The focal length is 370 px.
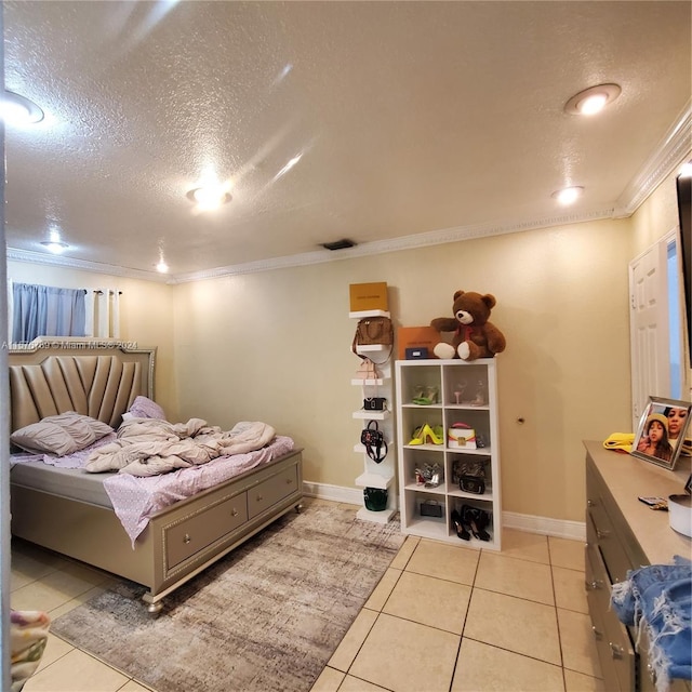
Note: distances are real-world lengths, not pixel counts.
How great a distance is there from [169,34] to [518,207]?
2.23 metres

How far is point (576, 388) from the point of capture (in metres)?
2.66

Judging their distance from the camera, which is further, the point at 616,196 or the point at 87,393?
the point at 87,393

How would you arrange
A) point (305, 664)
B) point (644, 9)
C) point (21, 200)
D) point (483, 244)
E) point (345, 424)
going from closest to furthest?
point (644, 9) < point (305, 664) < point (21, 200) < point (483, 244) < point (345, 424)

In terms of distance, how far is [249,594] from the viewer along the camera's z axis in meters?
2.19

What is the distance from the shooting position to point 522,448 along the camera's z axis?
2816 mm

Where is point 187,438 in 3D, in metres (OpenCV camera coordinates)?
(-1.32, 0.77, 3.06)

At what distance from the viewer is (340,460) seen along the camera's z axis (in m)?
3.51

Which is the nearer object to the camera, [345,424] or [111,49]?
[111,49]

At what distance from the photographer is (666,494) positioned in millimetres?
1234

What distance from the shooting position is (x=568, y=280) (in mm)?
2682

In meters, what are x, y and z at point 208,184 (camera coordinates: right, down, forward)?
(-0.78, -0.91, 2.07)

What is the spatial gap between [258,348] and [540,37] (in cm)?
331

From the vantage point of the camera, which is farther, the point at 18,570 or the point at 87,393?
the point at 87,393

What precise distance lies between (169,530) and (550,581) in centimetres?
229

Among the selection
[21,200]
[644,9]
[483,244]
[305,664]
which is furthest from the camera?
[483,244]

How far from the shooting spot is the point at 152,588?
2.02m

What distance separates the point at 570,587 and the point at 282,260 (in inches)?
133

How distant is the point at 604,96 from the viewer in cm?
141

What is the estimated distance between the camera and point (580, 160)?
189cm

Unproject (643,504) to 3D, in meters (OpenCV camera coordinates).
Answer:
(0.94, 0.50, 1.16)

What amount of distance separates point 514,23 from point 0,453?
1617 mm

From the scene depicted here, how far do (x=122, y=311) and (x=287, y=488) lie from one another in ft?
8.43
